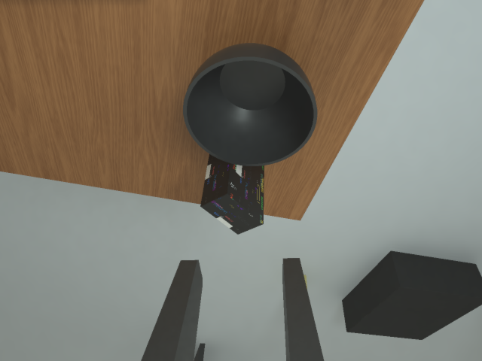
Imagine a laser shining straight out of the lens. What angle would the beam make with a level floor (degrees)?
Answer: 43
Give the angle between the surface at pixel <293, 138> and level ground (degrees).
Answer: 83
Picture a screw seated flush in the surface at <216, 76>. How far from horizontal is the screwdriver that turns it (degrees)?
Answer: 44
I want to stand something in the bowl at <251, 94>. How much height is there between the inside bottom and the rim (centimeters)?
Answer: 7.6
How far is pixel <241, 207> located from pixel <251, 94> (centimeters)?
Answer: 15.1
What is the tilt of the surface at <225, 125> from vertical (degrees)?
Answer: 28
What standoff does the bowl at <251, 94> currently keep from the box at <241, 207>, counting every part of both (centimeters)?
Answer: 0.4
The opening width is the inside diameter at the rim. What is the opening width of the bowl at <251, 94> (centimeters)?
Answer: 14.5
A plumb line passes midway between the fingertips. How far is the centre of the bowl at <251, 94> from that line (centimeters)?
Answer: 13.5
